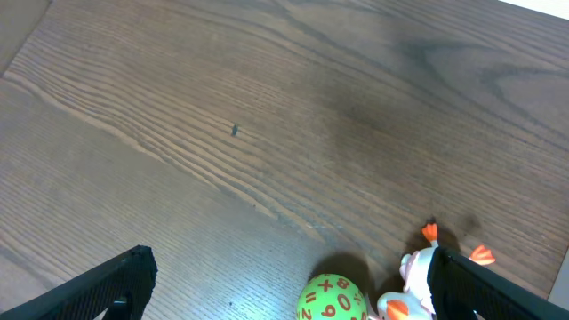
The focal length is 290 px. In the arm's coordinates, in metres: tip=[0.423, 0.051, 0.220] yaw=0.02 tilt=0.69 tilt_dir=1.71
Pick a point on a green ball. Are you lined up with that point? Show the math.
Green ball: at (331, 300)
Going straight down, the gripper lands at: (305, 238)
Error right in the picture ≈ 0.024 m
Error up in the picture ≈ -0.051 m
Picture right, in the arm's axes = (cos(yaw), sin(yaw)) = (cos(0.02), sin(0.02)) = (1.000, 0.020)
Picture up, in the arm's axes = (-sin(yaw), cos(yaw)) = (-0.020, 1.000)
Move = error right * picture right + error up * picture up = 0.024 * (1.000, 0.020) + (-0.051) * (-0.020, 1.000) = (0.025, -0.051) m
Goal = tip + move = (0.423, 0.051) + (0.025, -0.051) = (0.448, 0.000) m
Length of the move = sqrt(0.025^2 + (-0.051)^2) = 0.057 m
Lined up (within 0.02 m)? 0.057 >= 0.02, so no
